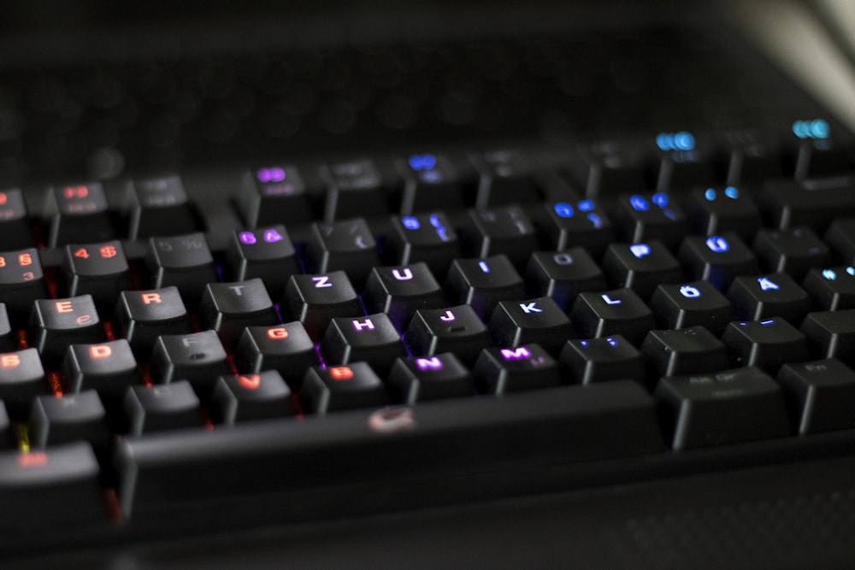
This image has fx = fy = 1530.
[request] is the spot at (706, 176) nearer to camera compared to the spot at (459, 443)
(yes/no)
[reply] No.
[request] Please report the distance between the lens and the keycap at pixel (386, 445). Answer in cm.
[reply] Approx. 31.5 cm.
[request] Could you estimate how far the red backlit key at pixel (63, 326) is from the camera, in cm?
[reply] Approx. 33.3 cm.
[request] What is the depth value of the spot at (842, 460), in cm?
[reply] Approx. 33.9 cm.
[request] I want to know how far the spot at (825, 276) is from the red backlit key at pixel (63, 326). Answer in cm.
[reply] Approx. 18.0 cm.
